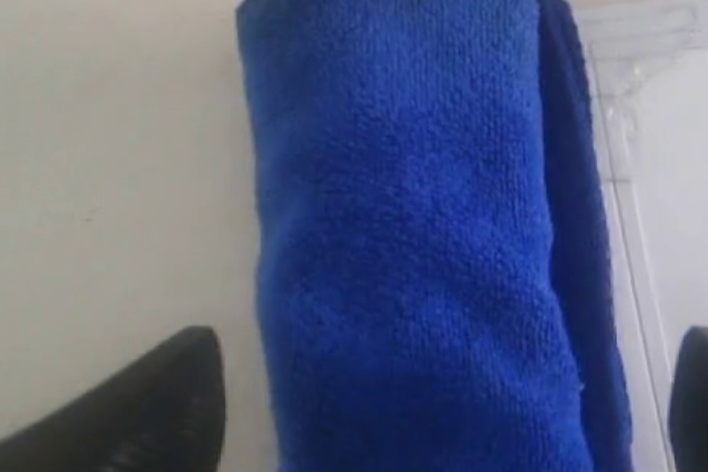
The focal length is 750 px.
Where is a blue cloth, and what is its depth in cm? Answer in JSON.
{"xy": [431, 347], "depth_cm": 13.2}
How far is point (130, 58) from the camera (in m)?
0.196
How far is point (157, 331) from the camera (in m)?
0.180
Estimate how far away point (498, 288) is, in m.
0.137
